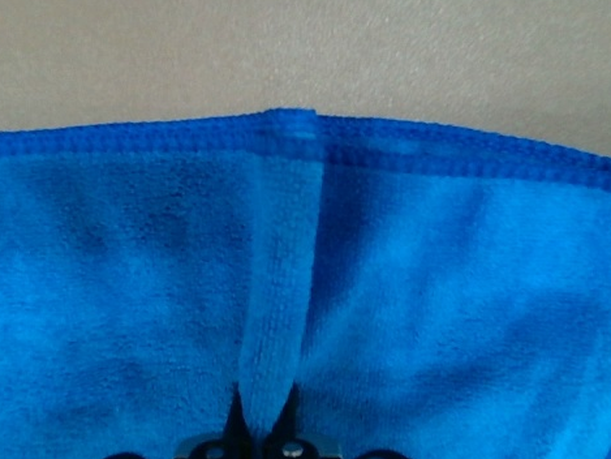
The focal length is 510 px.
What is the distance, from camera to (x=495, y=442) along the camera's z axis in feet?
0.49

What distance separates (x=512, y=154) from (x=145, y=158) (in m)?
0.10

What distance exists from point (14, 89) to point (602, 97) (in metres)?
0.16

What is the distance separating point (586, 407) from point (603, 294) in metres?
0.04

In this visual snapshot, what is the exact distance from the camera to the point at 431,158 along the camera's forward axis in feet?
0.44

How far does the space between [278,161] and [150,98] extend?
40 mm

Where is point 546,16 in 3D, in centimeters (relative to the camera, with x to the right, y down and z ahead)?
(6.4, -5.7, 13.4)

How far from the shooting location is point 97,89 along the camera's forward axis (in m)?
0.14

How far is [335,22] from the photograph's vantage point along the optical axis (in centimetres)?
13.4

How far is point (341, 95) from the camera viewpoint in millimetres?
138

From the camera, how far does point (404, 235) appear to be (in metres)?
0.14

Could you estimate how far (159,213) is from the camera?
0.445ft

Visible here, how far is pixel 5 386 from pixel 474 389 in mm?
134

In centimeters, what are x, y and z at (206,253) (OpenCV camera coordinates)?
(-2.7, 0.7, 13.8)

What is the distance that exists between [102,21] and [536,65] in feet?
0.39

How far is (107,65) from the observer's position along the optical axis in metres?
0.14

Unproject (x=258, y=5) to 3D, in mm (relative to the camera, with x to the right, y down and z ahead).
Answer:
(-12, -59, 132)

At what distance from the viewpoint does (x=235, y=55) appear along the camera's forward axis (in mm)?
135
